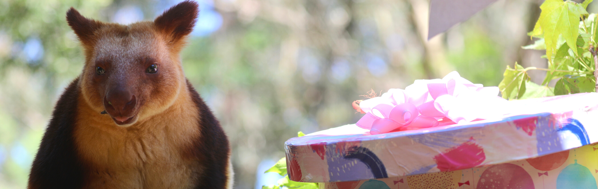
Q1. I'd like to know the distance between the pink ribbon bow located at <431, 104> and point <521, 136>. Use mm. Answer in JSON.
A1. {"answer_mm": 104}

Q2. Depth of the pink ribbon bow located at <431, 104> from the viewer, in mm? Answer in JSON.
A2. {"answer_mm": 473}

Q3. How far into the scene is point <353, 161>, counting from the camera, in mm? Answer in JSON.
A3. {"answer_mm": 396}

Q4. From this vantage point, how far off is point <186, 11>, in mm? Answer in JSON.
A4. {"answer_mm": 527}

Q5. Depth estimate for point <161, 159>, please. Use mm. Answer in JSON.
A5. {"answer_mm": 500}

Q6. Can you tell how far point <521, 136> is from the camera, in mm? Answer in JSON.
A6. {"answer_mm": 385}

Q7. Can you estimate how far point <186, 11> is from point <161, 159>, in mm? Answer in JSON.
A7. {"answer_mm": 170}

